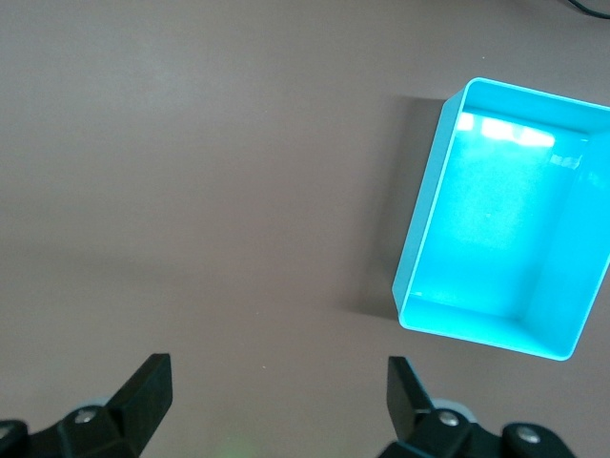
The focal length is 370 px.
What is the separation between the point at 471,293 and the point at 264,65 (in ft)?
1.522

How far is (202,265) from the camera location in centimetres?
58.0

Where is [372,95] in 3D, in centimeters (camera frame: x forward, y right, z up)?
(52.4, 9.3, 19.2)

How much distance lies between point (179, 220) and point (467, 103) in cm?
45.5

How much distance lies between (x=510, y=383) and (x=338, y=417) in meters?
0.294

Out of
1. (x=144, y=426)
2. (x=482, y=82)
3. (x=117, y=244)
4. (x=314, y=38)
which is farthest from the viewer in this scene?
(x=117, y=244)

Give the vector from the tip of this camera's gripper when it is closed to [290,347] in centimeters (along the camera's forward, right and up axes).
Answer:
(44.2, -1.7, -13.3)

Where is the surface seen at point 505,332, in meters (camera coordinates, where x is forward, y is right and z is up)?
(0.526, 0.285, -0.147)

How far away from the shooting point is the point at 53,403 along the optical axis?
0.635m

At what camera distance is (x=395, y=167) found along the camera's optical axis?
0.544 metres

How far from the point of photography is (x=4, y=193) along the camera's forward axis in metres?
0.561

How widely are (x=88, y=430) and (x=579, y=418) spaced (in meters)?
0.787

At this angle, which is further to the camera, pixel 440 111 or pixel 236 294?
pixel 236 294

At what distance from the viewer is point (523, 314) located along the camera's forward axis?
1.903 ft

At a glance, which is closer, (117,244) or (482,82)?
(482,82)

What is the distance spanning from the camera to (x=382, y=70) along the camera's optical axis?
1.697 feet

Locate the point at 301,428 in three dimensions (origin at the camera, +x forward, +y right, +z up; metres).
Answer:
(0.637, -0.010, -0.345)

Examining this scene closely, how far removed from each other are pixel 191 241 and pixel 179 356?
0.653 ft

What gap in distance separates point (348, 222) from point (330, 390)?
0.949 feet

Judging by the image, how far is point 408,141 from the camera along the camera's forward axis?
53.6 centimetres

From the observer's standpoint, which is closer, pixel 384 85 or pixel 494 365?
pixel 384 85

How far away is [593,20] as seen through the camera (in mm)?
500

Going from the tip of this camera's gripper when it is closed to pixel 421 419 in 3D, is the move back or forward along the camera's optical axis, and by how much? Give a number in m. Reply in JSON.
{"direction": "back", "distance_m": 0.054}

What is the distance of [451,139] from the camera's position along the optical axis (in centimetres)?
40.4

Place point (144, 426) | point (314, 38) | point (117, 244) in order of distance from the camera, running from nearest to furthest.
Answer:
point (144, 426) → point (314, 38) → point (117, 244)

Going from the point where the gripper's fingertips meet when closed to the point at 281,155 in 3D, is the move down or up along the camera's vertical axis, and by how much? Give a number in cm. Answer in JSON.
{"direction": "up", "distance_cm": 17.1}

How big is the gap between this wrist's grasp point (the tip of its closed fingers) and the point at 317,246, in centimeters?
40.9
